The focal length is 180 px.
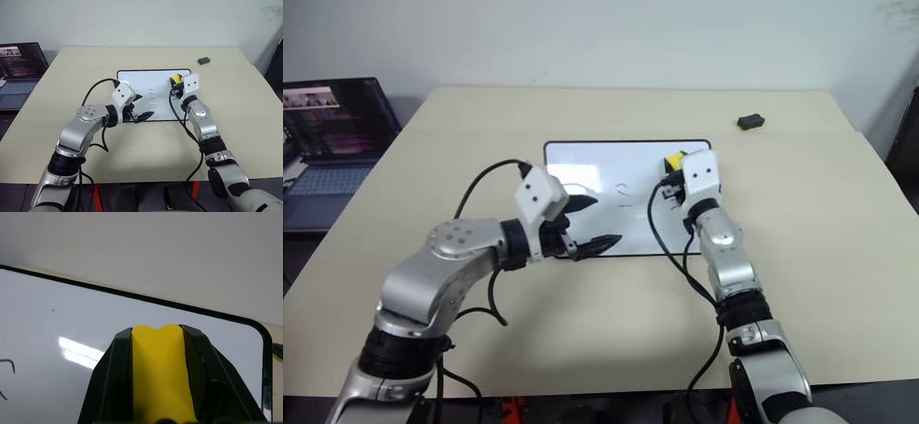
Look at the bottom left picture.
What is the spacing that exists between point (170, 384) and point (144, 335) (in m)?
0.03

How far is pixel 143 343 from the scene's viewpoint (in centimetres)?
9.4

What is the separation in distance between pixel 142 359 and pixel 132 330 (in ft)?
0.06

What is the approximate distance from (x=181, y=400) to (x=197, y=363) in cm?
1.9

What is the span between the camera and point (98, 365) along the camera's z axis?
0.07 metres

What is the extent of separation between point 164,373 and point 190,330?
2.7cm

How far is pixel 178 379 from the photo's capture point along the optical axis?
8.3cm

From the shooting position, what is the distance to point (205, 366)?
0.215ft

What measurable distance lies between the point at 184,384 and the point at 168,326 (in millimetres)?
35

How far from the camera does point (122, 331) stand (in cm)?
9.5

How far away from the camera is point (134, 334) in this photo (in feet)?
0.32

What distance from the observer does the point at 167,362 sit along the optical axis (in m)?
0.09

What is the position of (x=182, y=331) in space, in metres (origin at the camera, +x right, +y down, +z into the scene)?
(0.024, 0.008, 0.098)

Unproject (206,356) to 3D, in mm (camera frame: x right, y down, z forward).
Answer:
(27, 16, 69)

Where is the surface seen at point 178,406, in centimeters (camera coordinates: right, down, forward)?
(1.7, 3.8, 7.5)

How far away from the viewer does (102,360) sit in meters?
0.07

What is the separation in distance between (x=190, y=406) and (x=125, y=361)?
0.117 feet

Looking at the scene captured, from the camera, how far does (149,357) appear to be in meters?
0.09
